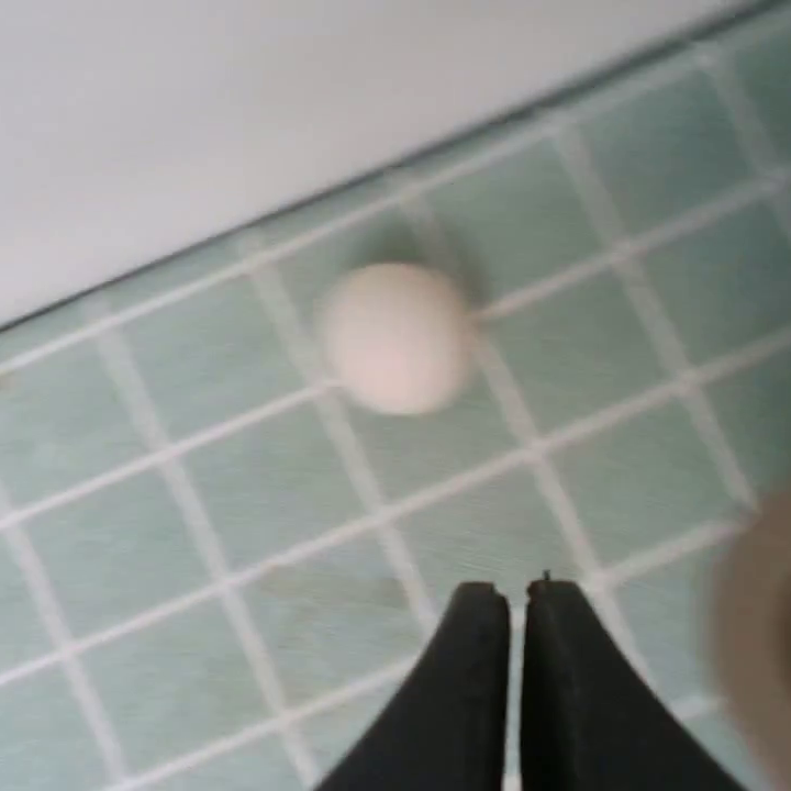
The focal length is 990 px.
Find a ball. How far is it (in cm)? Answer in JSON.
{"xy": [398, 325], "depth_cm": 26.8}
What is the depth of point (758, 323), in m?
0.269
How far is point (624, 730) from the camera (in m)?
0.083
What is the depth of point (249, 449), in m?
0.268
